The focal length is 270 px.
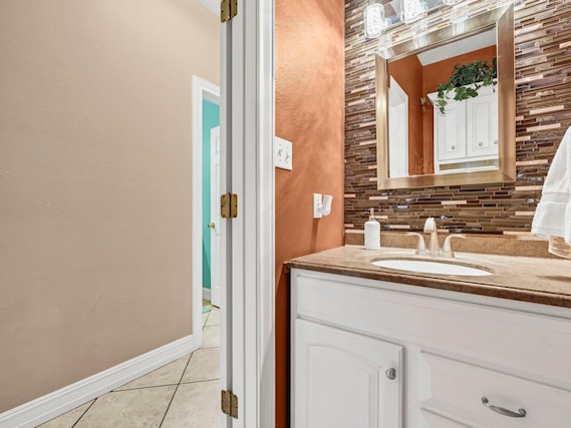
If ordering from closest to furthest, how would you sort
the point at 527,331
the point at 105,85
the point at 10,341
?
the point at 527,331
the point at 10,341
the point at 105,85

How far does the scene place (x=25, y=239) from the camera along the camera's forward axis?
54.5 inches

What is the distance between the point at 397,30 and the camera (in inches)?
56.0

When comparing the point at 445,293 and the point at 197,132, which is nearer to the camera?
the point at 445,293

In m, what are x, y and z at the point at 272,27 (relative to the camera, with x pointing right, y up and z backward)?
(-0.04, 0.68, -0.98)

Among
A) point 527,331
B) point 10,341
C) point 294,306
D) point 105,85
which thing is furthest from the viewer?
point 105,85

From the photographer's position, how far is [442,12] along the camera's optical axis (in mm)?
1295

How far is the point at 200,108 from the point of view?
214cm

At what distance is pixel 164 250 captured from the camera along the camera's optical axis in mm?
1955

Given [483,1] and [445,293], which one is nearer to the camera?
[445,293]

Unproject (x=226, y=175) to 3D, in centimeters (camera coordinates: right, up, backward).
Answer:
(-21, 14, -100)

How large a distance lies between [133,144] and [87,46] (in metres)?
0.56

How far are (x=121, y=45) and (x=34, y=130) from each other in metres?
0.75

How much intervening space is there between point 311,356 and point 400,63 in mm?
1508

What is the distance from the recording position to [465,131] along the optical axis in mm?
1235

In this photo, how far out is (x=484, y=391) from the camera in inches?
26.1

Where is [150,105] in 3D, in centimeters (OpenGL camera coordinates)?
(-91, 73, -186)

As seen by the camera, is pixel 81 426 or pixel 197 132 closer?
pixel 81 426

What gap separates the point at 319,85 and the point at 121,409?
198 cm

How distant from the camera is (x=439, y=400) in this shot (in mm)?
727

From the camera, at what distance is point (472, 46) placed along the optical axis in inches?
48.1

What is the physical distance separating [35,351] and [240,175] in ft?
4.69

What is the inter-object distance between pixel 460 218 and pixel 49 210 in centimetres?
205
